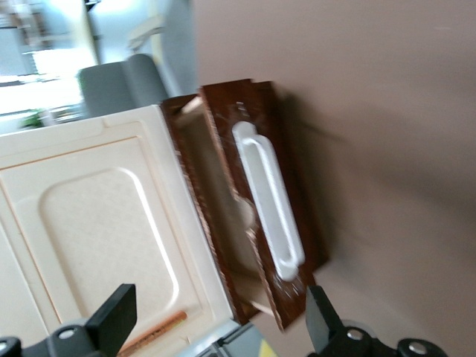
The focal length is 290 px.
Query: How much more forward travel do the fingers need to be level with the drawer at (256,224) in inches?
Result: The remaining forward travel before the fingers are even with the drawer at (256,224) is 8.0 inches.
Query: Left or right: which way must the jaws travel to line up with the drawer at (256,224)?
Result: Relative to my fingers, the drawer at (256,224) is on my right.
